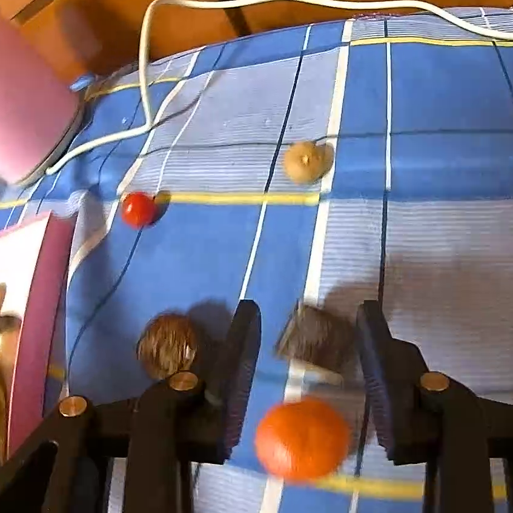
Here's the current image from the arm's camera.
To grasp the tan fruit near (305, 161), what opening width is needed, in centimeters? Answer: Around 3.2 cm across.
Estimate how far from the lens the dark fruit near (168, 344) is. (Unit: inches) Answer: 6.8 in from the camera.
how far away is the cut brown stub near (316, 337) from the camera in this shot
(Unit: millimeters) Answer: 147 mm or so.
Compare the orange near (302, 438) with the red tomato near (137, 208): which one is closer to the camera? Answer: The orange.
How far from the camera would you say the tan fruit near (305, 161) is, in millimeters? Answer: It's about 223 mm away.
